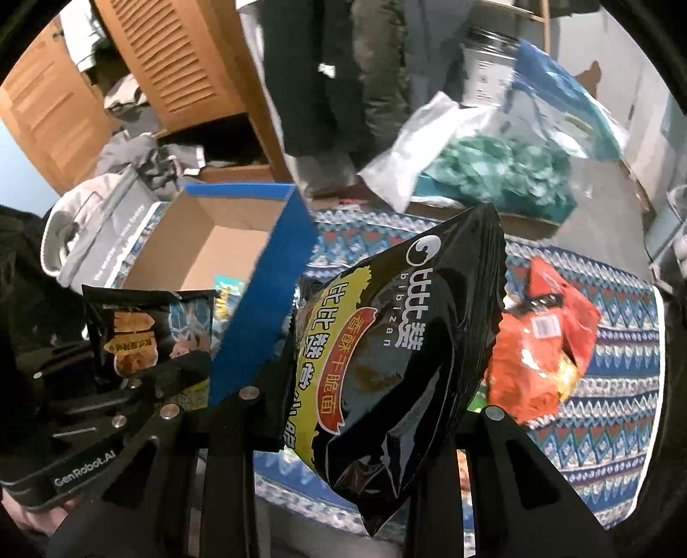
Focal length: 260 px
The point at <513, 231> lies at roughly 443 millimeters from the camera.
The Euclidean distance from the point at <470, 84> to the point at <294, 127> measures 448 millimeters.
Seen from the camera, the point at <205, 261> lies at a depth of 432 millimeters.
For the point at <294, 127> versus the point at <533, 207>, closer to the camera is the point at <533, 207>.
